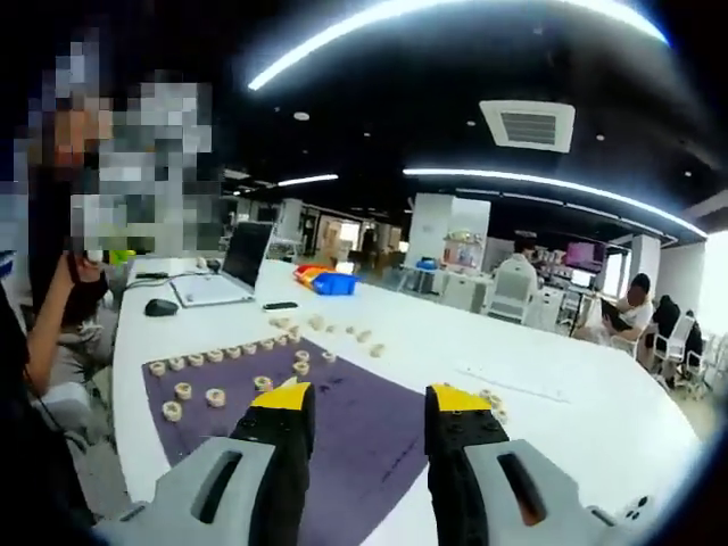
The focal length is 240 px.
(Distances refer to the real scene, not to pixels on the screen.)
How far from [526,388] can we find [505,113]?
92.69 inches

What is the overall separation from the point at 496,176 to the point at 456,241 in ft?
4.685

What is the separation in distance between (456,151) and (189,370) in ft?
12.479

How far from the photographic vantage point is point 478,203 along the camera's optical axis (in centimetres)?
385.1

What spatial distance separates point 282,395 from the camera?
0.287 feet

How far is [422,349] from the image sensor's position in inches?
22.10

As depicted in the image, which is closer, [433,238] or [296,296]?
[296,296]

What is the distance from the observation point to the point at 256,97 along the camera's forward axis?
2173mm

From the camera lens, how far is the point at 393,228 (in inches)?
226.22

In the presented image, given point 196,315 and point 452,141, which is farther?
point 452,141

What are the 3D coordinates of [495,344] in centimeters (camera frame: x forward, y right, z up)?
(63.7, 38.4, -21.2)

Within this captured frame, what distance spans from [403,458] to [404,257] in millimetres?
5511

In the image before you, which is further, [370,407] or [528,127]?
[528,127]

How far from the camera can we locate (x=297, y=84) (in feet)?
6.487

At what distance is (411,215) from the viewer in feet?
18.660

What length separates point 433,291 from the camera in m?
4.609

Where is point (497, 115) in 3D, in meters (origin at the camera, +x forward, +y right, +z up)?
(1.693, 1.242, 1.543)

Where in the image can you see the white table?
[546,375]
